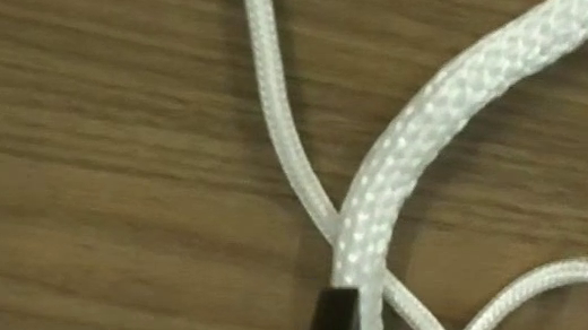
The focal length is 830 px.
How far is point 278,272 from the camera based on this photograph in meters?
0.225

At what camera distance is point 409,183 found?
0.204 meters

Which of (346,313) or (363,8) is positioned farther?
(363,8)

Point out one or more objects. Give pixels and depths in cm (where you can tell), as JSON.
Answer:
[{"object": "thin rope", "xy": [261, 19]}, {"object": "thick rope", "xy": [538, 31]}, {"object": "brown table", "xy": [18, 131], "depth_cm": 21.7}]

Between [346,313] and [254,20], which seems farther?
[254,20]

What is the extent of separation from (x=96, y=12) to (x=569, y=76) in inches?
4.59

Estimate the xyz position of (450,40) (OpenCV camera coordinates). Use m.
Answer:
(0.039, -0.031, 0.206)

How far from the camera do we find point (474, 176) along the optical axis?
214mm

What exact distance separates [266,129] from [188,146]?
0.066 feet

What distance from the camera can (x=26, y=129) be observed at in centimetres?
21.7

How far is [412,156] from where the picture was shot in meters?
0.199

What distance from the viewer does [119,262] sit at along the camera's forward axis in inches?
8.91

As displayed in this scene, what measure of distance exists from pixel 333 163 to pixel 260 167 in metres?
0.018

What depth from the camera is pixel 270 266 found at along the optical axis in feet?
0.738

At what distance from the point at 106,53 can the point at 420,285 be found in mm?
99

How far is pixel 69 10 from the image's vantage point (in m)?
0.209

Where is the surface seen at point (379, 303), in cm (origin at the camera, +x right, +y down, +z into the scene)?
(2.2, 3.6, 21.3)
